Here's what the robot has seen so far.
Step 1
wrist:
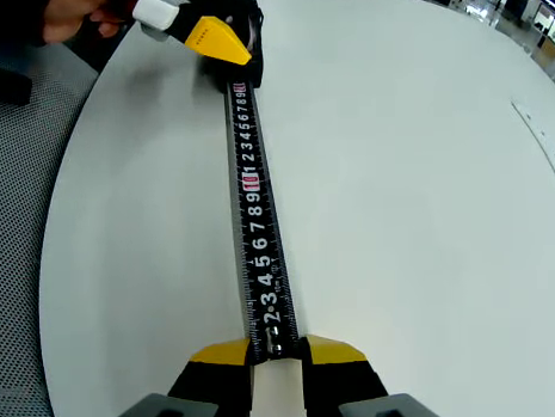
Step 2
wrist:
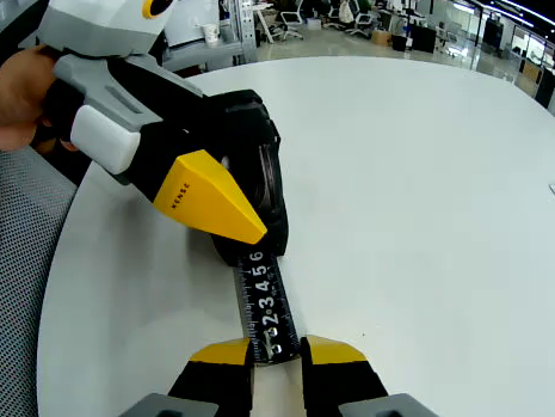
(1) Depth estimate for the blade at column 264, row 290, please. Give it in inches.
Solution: 4.9 inches.
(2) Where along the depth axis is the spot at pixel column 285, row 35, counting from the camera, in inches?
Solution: 137.3 inches.
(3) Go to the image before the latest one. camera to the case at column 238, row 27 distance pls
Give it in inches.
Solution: 6.5 inches.
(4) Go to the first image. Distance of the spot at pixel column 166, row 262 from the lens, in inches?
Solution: 5.7 inches.
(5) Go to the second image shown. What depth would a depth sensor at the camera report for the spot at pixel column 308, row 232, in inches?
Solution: 6.7 inches.
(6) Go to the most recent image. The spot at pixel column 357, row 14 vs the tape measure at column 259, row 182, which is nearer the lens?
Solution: The tape measure at column 259, row 182.
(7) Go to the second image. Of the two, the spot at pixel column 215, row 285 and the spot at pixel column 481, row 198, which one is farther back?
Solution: The spot at pixel column 481, row 198.
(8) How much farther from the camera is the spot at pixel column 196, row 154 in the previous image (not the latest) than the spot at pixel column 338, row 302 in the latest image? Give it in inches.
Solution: 1.7 inches.
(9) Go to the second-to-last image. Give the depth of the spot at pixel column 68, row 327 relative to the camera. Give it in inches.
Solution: 4.8 inches.
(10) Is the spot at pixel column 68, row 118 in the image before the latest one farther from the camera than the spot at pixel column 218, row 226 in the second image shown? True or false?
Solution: True.
